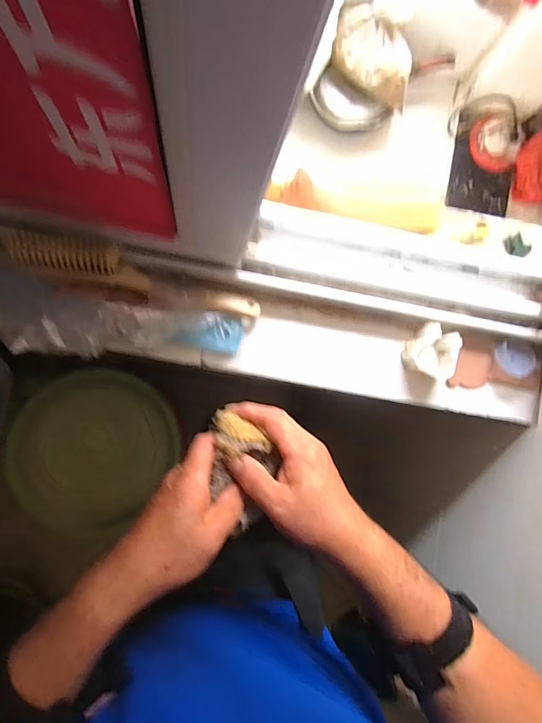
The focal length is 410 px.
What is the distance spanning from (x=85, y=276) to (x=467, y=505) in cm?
57.1

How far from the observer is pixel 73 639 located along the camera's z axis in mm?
263

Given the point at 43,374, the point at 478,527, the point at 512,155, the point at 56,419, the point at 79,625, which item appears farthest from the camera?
the point at 512,155

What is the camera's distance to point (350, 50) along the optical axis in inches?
54.81

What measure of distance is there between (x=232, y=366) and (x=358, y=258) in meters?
0.186

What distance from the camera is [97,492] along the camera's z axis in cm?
73.5

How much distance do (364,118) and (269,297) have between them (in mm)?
1328

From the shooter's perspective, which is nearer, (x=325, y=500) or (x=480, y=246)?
(x=325, y=500)

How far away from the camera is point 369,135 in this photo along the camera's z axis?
1539 millimetres

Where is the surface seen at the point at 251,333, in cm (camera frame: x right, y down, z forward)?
(-2.4, -2.9, 45.4)

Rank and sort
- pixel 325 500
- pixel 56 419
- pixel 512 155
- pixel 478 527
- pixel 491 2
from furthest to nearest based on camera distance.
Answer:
pixel 512 155 > pixel 491 2 > pixel 56 419 > pixel 478 527 > pixel 325 500

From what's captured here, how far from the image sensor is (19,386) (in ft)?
3.360

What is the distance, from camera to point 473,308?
49.0 cm

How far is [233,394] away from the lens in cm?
124.9

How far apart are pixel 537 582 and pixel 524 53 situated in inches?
65.79

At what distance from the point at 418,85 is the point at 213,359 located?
1.673m

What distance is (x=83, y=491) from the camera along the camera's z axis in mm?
724

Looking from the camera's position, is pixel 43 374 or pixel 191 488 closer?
pixel 191 488

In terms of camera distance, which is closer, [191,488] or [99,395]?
[191,488]

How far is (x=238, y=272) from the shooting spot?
0.421 metres

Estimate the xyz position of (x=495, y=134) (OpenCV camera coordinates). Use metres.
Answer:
(0.812, -0.819, 1.623)

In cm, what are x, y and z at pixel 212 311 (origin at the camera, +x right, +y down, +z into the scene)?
(-6.2, -4.9, 41.9)

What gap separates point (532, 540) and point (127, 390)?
0.662 meters
